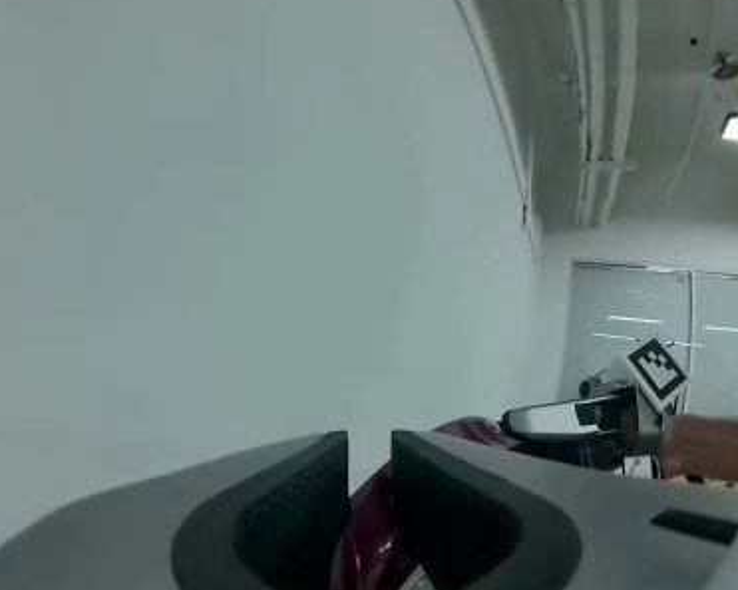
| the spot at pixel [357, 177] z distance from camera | 35.4 cm |
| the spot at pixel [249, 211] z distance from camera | 24.3 cm |
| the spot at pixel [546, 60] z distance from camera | 171.0 cm |
